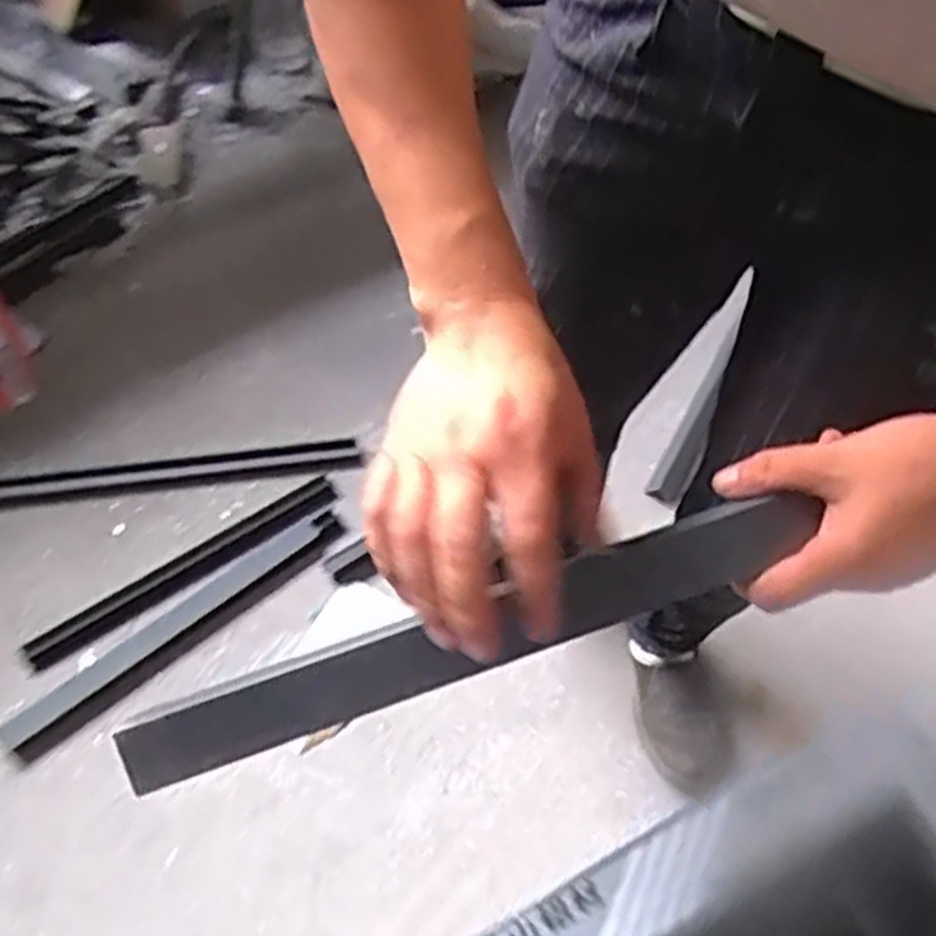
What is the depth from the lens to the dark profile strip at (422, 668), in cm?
43.8
